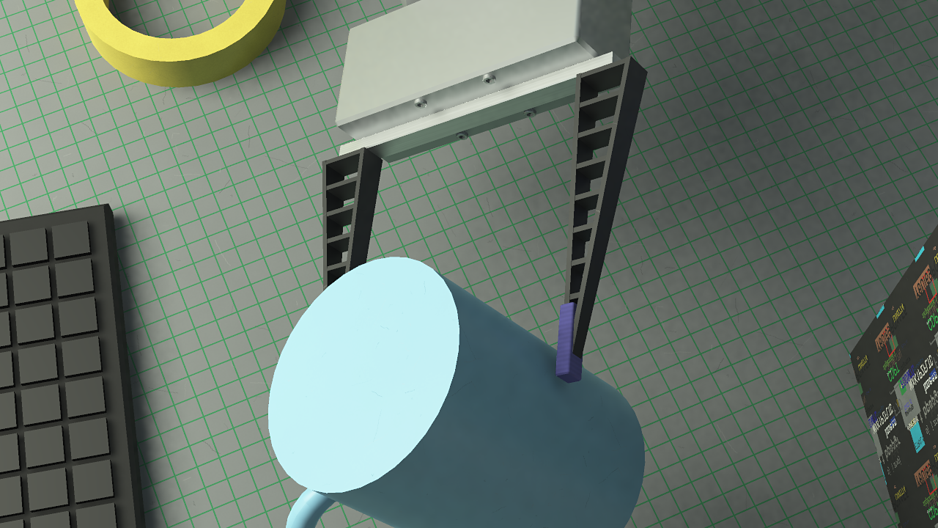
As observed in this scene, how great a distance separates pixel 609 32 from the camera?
0.564 m

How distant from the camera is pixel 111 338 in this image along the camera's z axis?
0.661 meters

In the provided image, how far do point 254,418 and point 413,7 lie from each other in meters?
0.193

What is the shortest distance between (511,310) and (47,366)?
206 millimetres

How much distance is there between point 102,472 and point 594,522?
0.229 m

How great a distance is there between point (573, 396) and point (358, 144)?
16.5 cm

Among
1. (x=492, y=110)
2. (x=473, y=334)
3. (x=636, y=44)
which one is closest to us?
(x=473, y=334)

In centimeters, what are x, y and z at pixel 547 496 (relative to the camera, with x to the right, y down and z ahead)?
(2.6, 7.7, 50.0)

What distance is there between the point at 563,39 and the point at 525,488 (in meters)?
0.166

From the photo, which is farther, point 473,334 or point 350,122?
point 350,122

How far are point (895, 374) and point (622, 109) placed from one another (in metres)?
0.177

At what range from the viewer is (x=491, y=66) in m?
0.567

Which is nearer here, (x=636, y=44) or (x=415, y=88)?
(x=415, y=88)

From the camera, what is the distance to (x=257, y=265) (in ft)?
2.265

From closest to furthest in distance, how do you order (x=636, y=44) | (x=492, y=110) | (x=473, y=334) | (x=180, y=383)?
(x=473, y=334)
(x=492, y=110)
(x=180, y=383)
(x=636, y=44)

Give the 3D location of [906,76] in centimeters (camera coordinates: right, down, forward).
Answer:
(21.4, -9.1, 73.1)

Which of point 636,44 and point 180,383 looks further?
point 636,44

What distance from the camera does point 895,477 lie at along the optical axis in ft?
2.085

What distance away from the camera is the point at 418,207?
2.305ft

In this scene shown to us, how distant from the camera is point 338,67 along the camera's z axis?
73.3 cm

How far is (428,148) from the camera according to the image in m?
0.622

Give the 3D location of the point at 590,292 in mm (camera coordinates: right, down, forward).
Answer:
(41, 10, 513)

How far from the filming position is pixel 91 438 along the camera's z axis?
64.0cm
